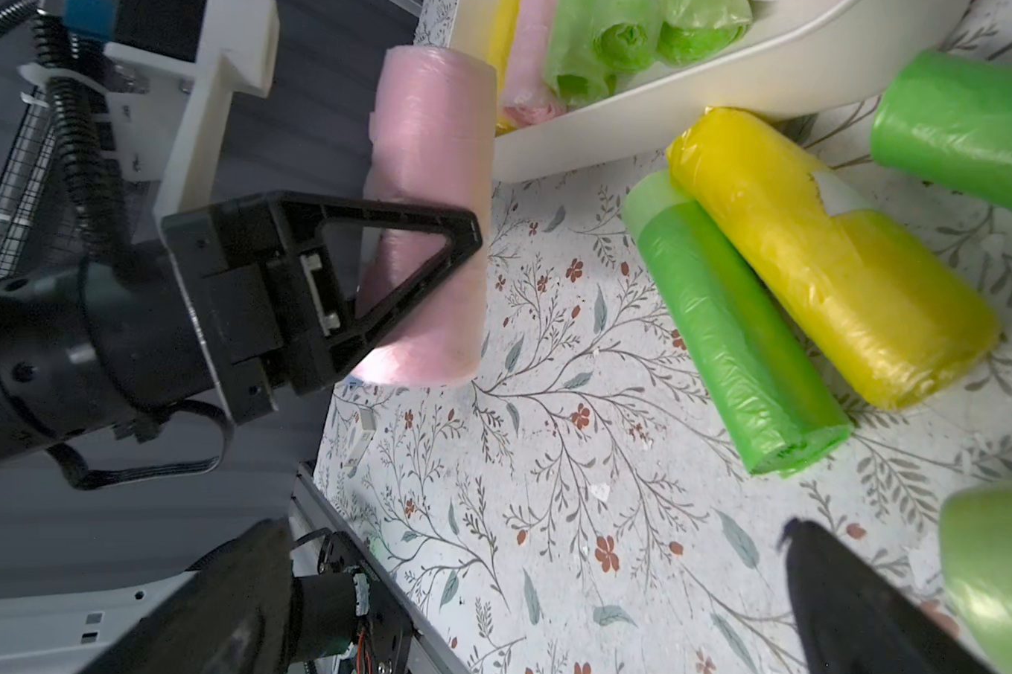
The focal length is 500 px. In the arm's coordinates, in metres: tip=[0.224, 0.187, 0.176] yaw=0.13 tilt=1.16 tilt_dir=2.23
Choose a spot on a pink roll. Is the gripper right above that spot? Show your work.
Pink roll: at (433, 150)
Going straight down, the gripper lands at: (878, 539)
Gap right in the image ≈ -0.074 m
Gap up in the image ≈ 0.133 m
Image right, in the arm's axes = (cos(yaw), sin(yaw)) = (cos(0.13), sin(0.13)) = (0.992, 0.130)
Image up, in the arm's axes = (-sin(yaw), cos(yaw)) = (-0.130, 0.992)
Move = gap right × image right + gap up × image up = -0.074 × (0.992, 0.130) + 0.133 × (-0.130, 0.992) = (-0.091, 0.122) m
Goal = tip + move = (0.224, 0.187) + (-0.091, 0.122) = (0.133, 0.309) m
Distance to move = √((-0.091)² + 0.122²) = 0.152 m
Lined up (within 0.02 m)? 0.152 ≥ 0.02, so no
